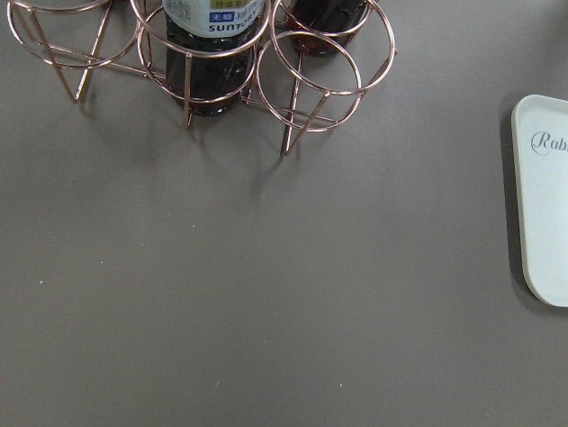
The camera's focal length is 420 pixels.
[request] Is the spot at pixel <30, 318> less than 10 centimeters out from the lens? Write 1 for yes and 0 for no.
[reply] 0
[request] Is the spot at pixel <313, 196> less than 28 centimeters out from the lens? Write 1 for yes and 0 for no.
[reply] 0
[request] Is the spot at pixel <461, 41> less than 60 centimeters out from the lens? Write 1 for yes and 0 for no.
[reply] 1
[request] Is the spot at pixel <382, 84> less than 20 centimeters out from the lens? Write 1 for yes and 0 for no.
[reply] 0
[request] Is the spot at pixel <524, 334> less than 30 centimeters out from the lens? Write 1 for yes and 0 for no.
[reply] 0
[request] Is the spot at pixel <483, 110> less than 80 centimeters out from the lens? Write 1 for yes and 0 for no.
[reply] 1
